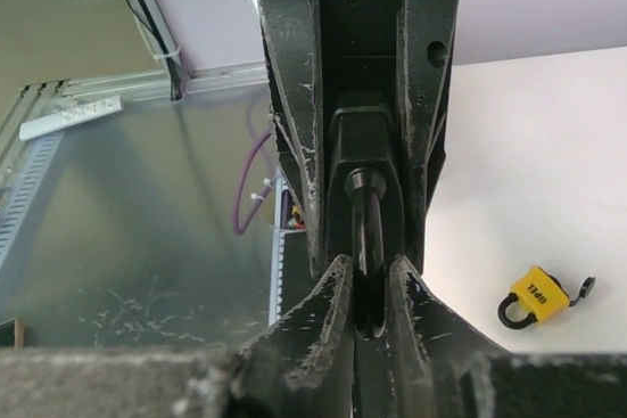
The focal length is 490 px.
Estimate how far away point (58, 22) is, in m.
0.97
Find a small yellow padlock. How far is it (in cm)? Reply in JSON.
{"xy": [538, 295], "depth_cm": 46.9}
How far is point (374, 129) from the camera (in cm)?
16.4
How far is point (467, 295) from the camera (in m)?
0.50
